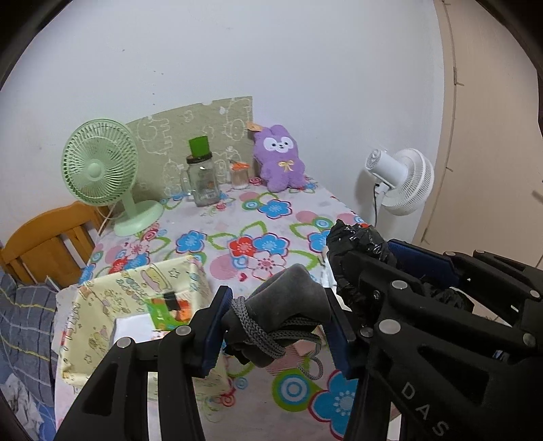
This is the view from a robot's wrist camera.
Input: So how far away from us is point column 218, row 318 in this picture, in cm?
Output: ~8.7 cm
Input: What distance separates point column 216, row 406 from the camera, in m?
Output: ~0.178 m
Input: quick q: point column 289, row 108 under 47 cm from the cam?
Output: no
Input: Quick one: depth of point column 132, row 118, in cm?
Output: ~44.4 cm
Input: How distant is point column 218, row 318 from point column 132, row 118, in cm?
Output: ~66.5 cm
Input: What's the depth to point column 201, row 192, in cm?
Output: ~52.3 cm
